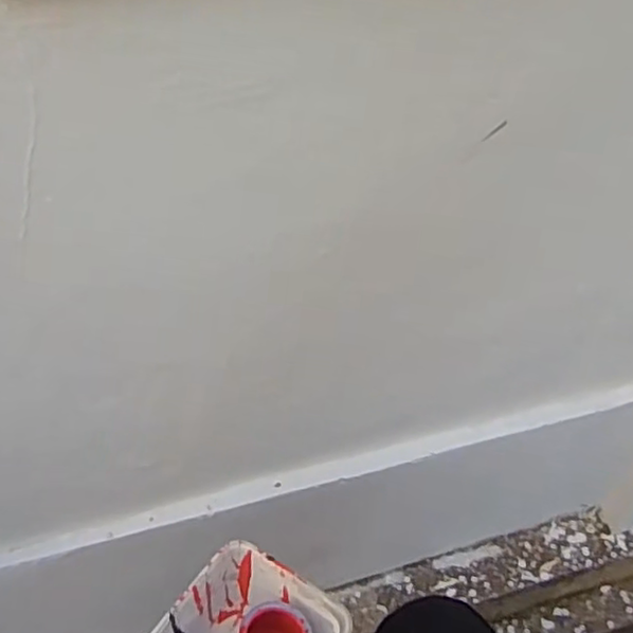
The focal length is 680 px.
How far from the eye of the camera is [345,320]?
677mm

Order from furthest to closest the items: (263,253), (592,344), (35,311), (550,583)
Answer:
(550,583)
(592,344)
(263,253)
(35,311)

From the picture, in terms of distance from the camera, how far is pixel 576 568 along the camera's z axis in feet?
3.72

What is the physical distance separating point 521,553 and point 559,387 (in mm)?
415

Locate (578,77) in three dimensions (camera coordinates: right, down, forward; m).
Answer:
(0.203, -0.186, 0.559)

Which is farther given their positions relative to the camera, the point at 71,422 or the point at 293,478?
the point at 293,478

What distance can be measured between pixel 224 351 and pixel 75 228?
0.21 metres

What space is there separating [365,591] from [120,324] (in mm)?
720

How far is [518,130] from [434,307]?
200mm

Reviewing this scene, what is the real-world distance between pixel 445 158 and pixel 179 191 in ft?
0.72

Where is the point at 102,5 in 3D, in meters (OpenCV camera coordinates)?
(-0.125, -0.180, 0.396)

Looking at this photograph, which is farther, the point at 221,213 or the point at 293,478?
the point at 293,478

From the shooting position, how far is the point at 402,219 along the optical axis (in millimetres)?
613

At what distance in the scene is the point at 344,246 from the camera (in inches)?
24.15

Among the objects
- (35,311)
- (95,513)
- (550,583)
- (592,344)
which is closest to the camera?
(35,311)

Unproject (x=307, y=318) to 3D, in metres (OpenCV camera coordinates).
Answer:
(-0.010, 0.002, 0.659)

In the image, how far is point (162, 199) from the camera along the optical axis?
0.52 meters

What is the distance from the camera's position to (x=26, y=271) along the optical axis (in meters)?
0.49

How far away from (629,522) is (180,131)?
1.04 m

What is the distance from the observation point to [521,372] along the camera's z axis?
0.83m

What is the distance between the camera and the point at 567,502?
118.1cm

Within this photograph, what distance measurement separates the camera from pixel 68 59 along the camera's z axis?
0.41 meters

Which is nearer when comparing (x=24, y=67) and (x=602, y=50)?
(x=24, y=67)
